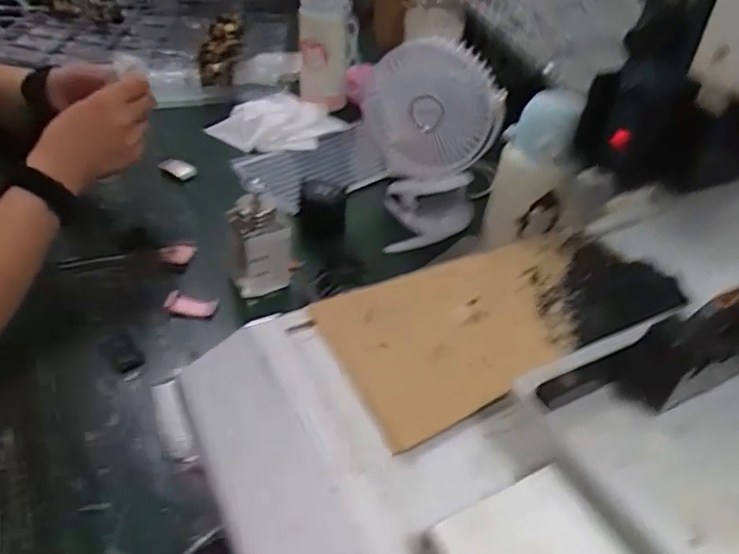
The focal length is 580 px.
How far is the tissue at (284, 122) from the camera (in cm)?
88.7
